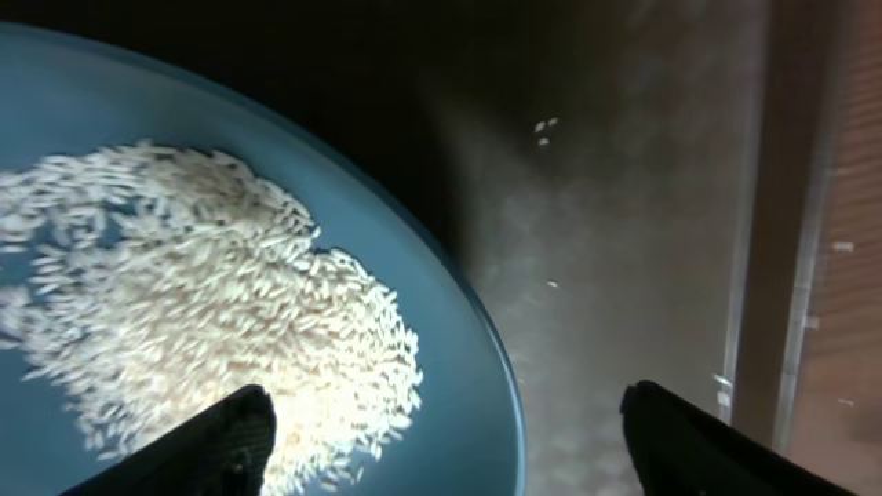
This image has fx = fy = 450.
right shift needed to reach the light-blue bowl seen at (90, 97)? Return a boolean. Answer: false
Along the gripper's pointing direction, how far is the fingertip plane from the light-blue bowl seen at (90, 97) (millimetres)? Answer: 45 millimetres along the approach axis.
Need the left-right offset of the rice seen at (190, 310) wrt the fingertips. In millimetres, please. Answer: About 77 millimetres left.
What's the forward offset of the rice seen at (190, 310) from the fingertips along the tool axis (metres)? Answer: Around 0.04 metres forward.
